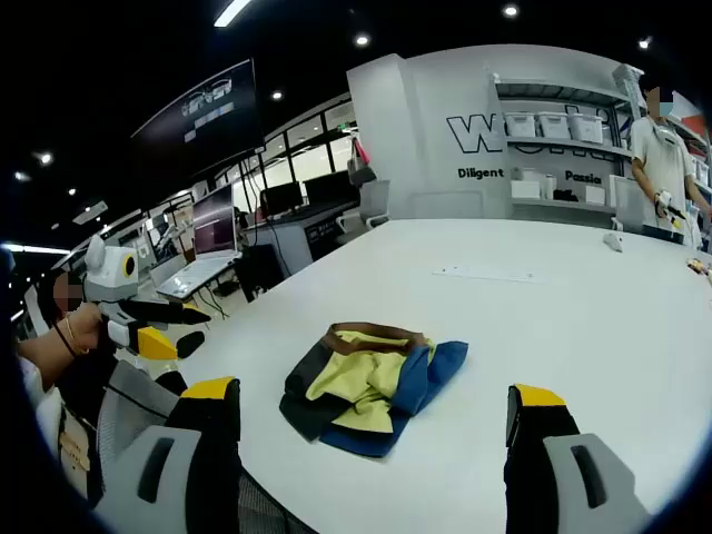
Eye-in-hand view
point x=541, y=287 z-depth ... 0.42 m.
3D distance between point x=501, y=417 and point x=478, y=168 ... 2.67 m.
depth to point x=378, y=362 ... 0.29 m.
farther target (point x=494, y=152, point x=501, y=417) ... Point x=494, y=152.
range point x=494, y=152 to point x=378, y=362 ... 2.68 m.
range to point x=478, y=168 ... 2.22 m.
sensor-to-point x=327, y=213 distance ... 2.42 m.
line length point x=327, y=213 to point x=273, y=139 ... 3.10 m.
